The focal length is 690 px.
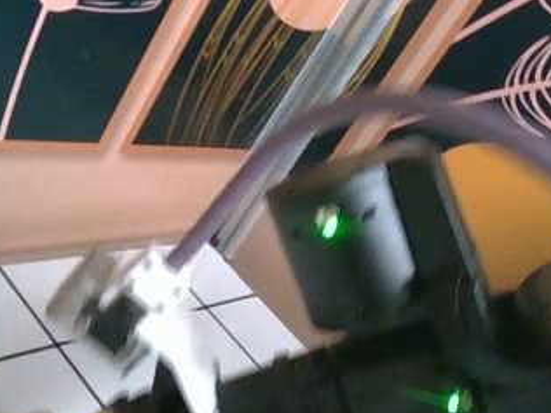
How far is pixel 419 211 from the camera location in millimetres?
250

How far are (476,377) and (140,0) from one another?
0.436m

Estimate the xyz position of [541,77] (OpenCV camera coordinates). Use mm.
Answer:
(272, -131, 716)

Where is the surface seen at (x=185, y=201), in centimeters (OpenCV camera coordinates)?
(-10.9, -0.6, 83.4)

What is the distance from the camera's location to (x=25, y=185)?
0.614 metres

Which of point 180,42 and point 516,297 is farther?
point 180,42

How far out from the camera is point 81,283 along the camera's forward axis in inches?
10.11

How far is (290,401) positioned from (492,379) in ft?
0.254

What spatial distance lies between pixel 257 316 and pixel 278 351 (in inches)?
2.02

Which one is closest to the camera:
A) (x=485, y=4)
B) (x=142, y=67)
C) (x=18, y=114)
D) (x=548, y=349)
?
(x=548, y=349)

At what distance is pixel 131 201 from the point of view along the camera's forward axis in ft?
2.462

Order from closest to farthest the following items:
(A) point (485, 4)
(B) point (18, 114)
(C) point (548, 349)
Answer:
(C) point (548, 349) → (B) point (18, 114) → (A) point (485, 4)

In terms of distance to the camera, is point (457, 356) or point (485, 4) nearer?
point (457, 356)

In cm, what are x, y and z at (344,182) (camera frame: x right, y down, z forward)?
(2.5, -0.8, 24.8)

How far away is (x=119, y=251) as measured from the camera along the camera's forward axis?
0.751 m

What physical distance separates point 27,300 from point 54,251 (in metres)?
0.087

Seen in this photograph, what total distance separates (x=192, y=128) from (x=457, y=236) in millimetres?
525

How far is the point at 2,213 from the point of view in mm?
615

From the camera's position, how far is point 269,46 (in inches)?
29.17

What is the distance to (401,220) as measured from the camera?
25.2 cm

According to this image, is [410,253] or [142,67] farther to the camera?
[142,67]

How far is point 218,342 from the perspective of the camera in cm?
69.7

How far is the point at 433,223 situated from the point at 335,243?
0.118ft
